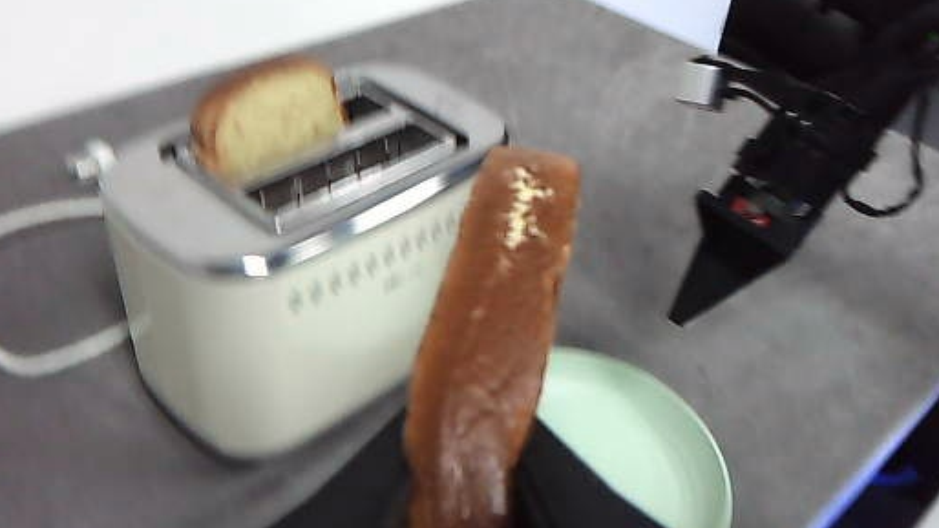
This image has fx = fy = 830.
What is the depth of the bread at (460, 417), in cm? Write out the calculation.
Physical size: about 1.6 cm
Opposite edges: (407, 410), (530, 428)
Apparent size = sqrt((530 - 407)^2 + (428 - 410)^2) = 124 px
Depth = focal length * physical size / apparent size = 830 * 1.6 / 124 = 10.7 cm
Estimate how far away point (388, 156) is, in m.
0.532
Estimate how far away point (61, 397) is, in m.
0.574
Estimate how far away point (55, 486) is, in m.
0.520
